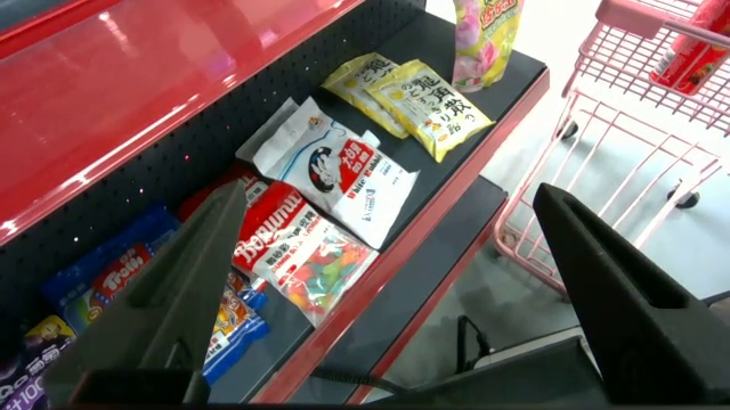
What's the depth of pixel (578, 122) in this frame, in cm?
About 121.7 cm from the camera.
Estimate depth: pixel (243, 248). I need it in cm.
Roughly 46.5 cm from the viewpoint.
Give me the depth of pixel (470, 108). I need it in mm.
Roughly 620 mm.
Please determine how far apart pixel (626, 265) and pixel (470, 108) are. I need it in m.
Roughly 0.572 m.
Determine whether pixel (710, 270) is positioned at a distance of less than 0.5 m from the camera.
No.
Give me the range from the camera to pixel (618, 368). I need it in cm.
I'd say 8.5 cm.
